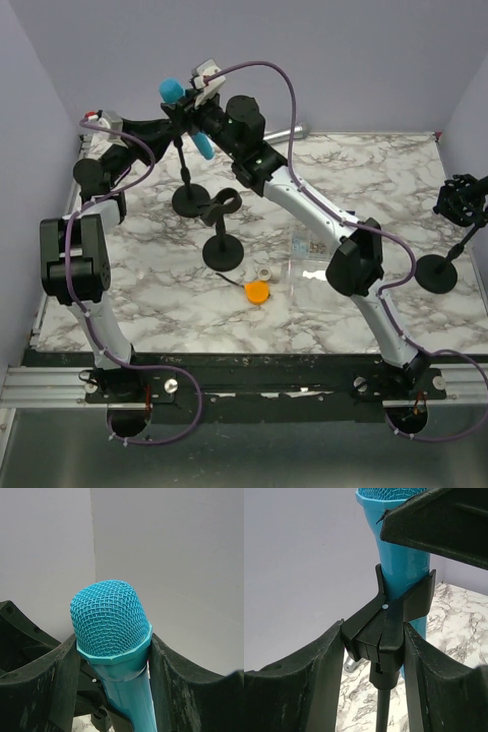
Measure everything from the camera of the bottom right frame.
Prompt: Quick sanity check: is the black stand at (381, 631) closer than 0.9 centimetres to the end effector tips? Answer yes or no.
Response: No.

